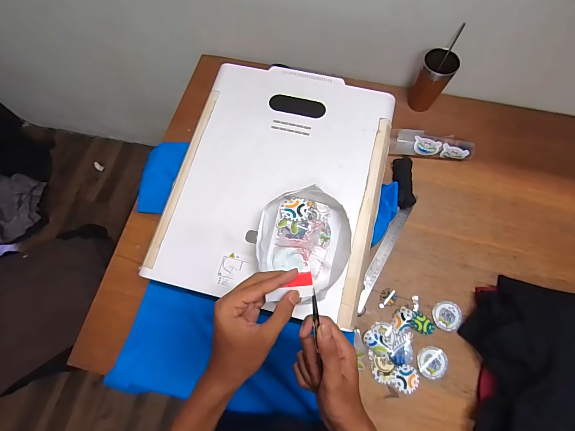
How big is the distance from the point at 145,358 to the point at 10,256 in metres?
0.682

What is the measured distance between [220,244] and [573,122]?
92.6cm

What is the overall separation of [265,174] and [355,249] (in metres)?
0.230

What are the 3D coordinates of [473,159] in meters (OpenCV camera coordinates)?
(0.487, -0.146, 0.807)

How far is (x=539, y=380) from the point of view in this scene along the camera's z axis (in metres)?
0.553

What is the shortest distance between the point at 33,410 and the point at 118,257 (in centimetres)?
114.5

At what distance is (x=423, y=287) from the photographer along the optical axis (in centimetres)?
70.4

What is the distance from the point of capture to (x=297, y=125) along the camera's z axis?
650 mm

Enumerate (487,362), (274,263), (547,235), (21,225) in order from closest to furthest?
(274,263) → (487,362) → (547,235) → (21,225)

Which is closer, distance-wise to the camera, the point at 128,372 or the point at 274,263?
the point at 274,263

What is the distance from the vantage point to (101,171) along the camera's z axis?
174.4cm

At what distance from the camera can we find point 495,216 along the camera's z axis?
0.748m

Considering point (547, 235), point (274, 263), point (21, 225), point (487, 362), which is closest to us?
point (274, 263)

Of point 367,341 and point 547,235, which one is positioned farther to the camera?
point 547,235

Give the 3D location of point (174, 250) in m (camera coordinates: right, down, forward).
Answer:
(-0.212, 0.066, 0.577)

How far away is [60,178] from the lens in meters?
1.707

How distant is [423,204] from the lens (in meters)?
0.763

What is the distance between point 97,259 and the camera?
3.385 feet

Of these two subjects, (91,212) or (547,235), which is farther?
(91,212)

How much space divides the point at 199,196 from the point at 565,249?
0.853 metres

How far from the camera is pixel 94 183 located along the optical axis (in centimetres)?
171.1

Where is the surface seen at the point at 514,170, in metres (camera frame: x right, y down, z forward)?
(0.586, -0.117, 0.795)

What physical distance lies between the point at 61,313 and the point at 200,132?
0.772 metres
